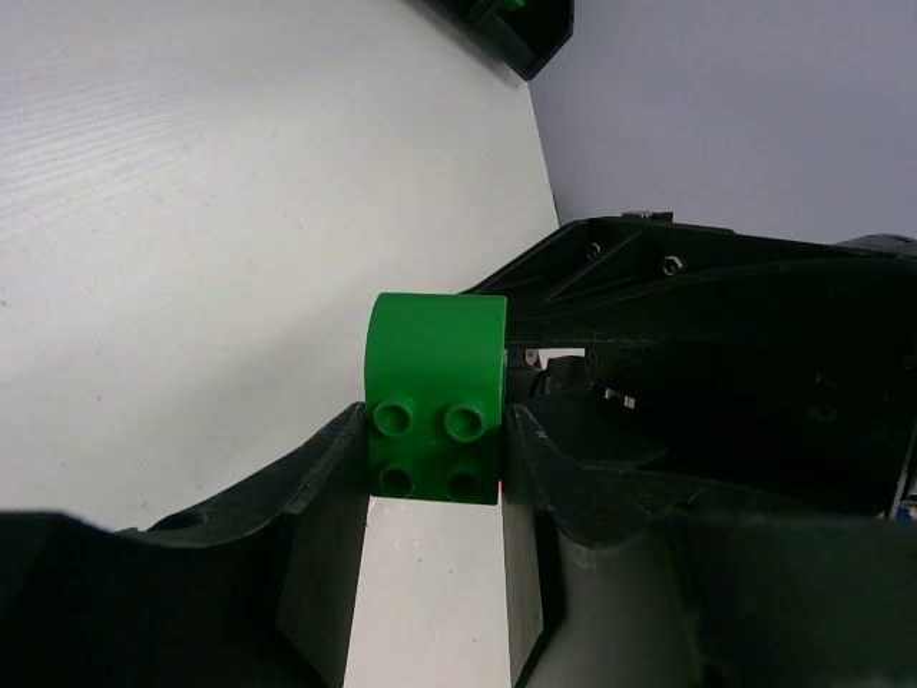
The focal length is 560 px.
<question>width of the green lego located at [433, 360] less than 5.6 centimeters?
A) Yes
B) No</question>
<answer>A) Yes</answer>
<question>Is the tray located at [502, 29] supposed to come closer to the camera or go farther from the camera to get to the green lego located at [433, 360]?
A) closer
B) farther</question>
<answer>A) closer</answer>
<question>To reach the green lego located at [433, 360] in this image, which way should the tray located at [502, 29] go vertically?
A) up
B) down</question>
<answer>B) down</answer>
